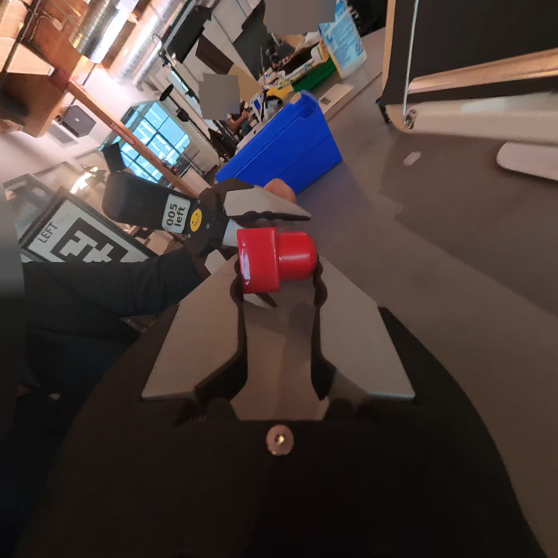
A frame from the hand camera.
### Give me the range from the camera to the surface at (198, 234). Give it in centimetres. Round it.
25 cm

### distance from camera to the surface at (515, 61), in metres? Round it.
0.11 m

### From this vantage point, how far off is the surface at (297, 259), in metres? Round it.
0.11 m

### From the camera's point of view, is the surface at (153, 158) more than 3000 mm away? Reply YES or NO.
YES

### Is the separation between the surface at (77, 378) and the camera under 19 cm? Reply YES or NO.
NO

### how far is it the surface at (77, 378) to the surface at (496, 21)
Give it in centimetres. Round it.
56 cm

